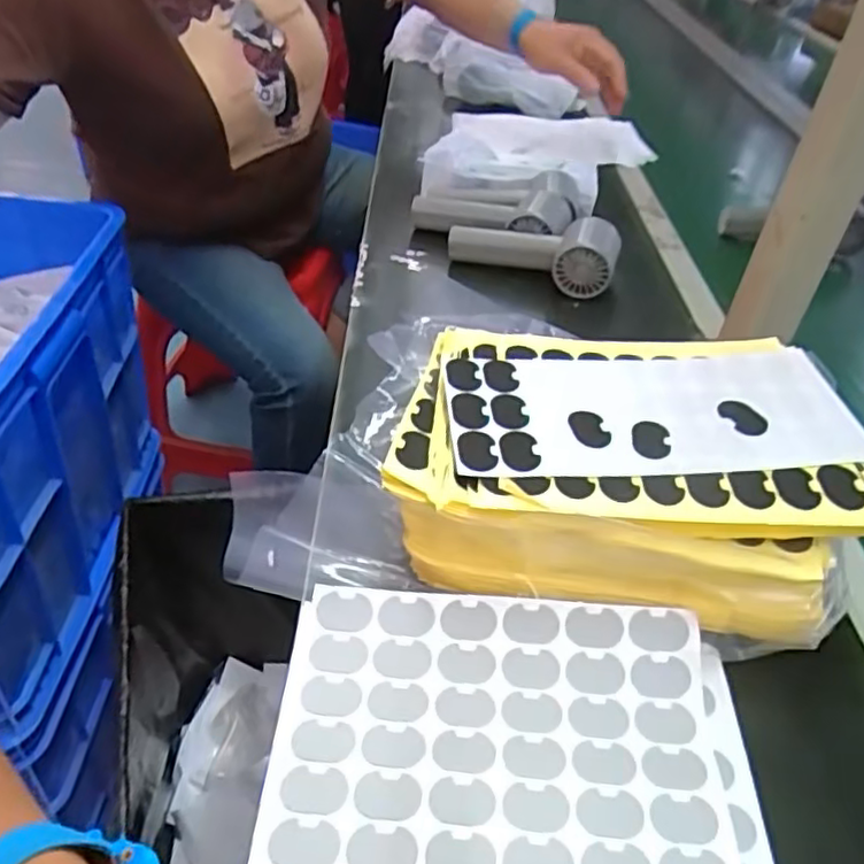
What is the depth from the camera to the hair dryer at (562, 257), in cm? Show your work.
Opposite edges: (449, 258), (621, 246)
True size parallel to the image plane ~ 16.4 cm
Size in the image = sqrt((621 - 449)**2 + (258 - 246)**2) = 172 px
Focal length ~ 730 px
Depth = focal length * true size / size in the image = 730 * 16.4 / 172 = 69.6 cm
